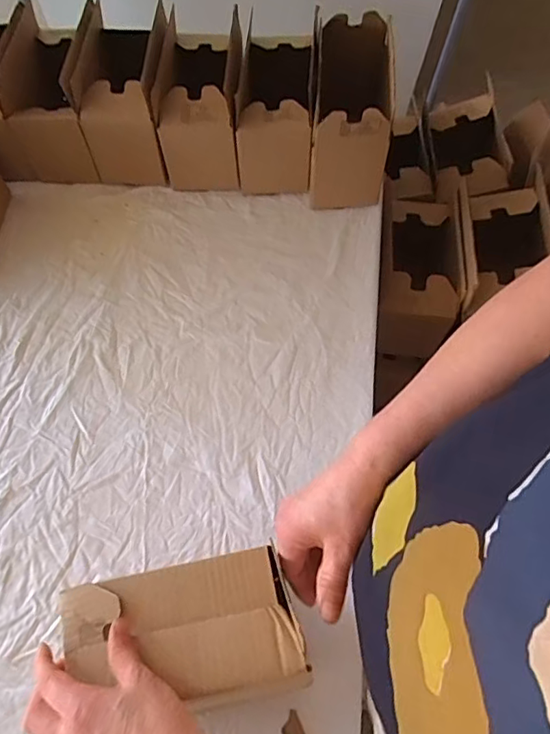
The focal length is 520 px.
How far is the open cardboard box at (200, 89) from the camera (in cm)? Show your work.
Endpoints: (235, 9), (230, 191)
Actual size ≈ 28.0 cm
Apparent size = sqrt((235 - 230)^2 + (191 - 9)^2) = 182 px
Depth = focal length * actual size / apparent size = 520 * 28.0 / 182 = 80.0 cm
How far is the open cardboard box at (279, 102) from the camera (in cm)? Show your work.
Endpoints: (275, 38), (271, 195)
Actual size ≈ 23.8 cm
Apparent size = sqrt((275 - 271)^2 + (195 - 38)^2) = 157 px
Depth = focal length * actual size / apparent size = 520 * 23.8 / 157 = 78.8 cm
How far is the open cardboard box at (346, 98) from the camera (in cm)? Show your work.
Endpoints: (366, 12), (353, 208)
Actual size ≈ 29.4 cm
Apparent size = sqrt((366 - 353)^2 + (208 - 12)^2) = 196 px
Depth = focal length * actual size / apparent size = 520 * 29.4 / 196 = 78.0 cm
